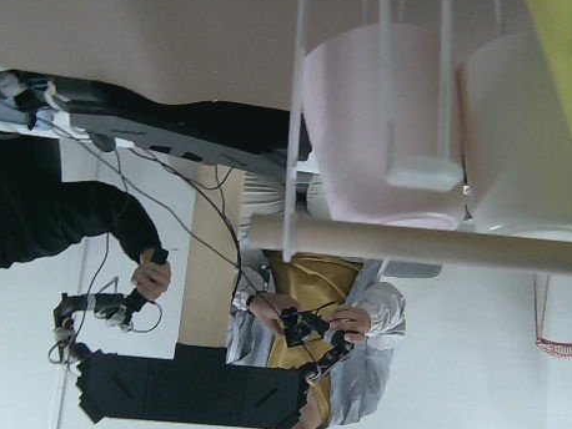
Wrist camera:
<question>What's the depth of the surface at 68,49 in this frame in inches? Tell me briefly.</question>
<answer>Maybe 19.8 inches.</answer>
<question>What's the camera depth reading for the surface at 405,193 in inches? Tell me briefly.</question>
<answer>I'd say 9.2 inches.</answer>
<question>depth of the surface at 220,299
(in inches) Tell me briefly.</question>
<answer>46.7 inches from the camera.</answer>
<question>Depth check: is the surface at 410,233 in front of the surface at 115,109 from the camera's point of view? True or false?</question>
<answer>True</answer>
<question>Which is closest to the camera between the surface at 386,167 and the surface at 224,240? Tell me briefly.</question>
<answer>The surface at 386,167.</answer>
